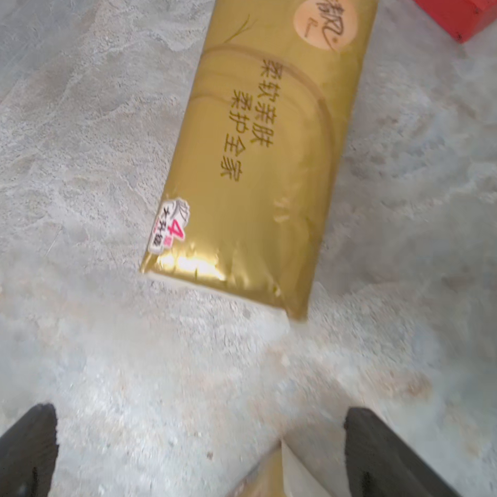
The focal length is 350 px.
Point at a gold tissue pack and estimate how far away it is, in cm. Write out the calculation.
Position in the image: (239, 224)
Edge pixels: (183, 118), (340, 155)
Size in pixels = √((340 − 183)² + (155 − 118)²) = 161 px
Actual size ≈ 7.9 cm
Depth = focal length × actual size ÷ size in pixels = 350 × 7.9 ÷ 161 = 17.2 cm
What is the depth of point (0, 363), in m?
0.259
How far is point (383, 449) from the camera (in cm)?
7.5
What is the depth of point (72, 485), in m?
0.228
